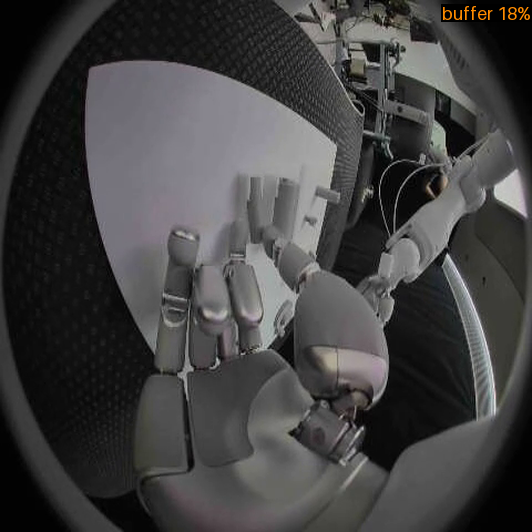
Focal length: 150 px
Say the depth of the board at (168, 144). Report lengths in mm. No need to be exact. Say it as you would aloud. seventy-three millimetres
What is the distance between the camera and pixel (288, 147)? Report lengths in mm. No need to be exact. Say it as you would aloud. one hundred fifty-nine millimetres
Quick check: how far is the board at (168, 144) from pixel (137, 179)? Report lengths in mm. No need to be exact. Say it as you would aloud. twenty-seven millimetres
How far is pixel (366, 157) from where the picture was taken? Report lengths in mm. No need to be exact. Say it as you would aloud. nine hundred eleven millimetres
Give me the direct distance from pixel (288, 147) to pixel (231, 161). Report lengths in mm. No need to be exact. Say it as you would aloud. eighty-seven millimetres
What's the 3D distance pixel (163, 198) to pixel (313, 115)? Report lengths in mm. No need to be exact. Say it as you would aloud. two hundred twenty-seven millimetres
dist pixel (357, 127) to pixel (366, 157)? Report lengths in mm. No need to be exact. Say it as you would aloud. eight hundred fifteen millimetres
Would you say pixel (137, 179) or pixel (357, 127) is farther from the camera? pixel (357, 127)
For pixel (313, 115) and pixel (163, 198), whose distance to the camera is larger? pixel (313, 115)
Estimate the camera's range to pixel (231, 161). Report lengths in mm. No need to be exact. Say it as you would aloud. one hundred thirteen millimetres
